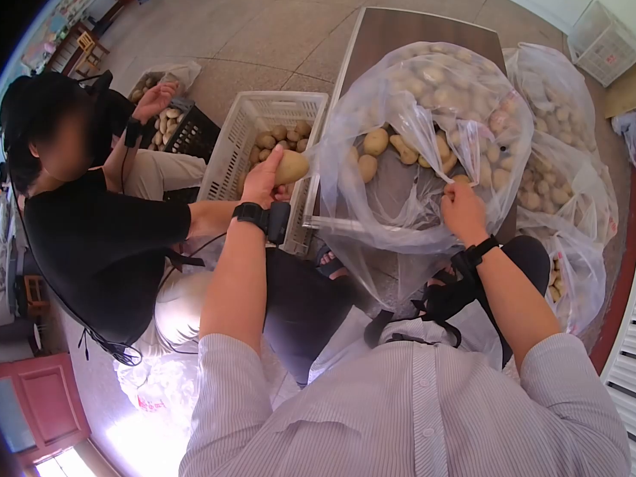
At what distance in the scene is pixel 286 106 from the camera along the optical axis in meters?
0.776

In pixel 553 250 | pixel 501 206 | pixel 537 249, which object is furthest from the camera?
pixel 553 250

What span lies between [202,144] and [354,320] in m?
0.963

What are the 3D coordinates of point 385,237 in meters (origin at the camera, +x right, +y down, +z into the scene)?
(0.150, -0.002, 0.575)

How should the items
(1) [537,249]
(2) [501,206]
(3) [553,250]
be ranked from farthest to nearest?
1. (3) [553,250]
2. (2) [501,206]
3. (1) [537,249]

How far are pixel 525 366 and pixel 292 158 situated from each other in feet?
1.761

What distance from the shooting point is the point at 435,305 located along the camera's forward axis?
680 mm

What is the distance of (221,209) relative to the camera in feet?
1.899

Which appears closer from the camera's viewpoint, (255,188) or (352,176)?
(255,188)

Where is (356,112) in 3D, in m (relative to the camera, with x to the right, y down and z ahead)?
(0.083, -0.311, 0.590)

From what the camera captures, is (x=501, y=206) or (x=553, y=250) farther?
(x=553, y=250)

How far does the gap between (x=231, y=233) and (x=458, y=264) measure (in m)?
0.423

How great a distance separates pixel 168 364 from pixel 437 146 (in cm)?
102.1

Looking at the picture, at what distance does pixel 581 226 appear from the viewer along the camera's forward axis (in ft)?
1.759

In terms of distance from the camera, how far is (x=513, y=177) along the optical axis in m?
0.499

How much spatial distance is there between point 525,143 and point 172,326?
3.211 ft

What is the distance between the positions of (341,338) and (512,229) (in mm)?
514

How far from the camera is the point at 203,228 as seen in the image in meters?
0.570

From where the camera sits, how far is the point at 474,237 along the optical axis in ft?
1.359

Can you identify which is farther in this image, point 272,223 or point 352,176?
point 352,176

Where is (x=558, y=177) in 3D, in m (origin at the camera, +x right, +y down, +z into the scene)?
(0.801, -0.230, 0.601)

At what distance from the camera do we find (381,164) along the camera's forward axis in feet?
2.064

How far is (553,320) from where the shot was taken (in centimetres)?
27.8
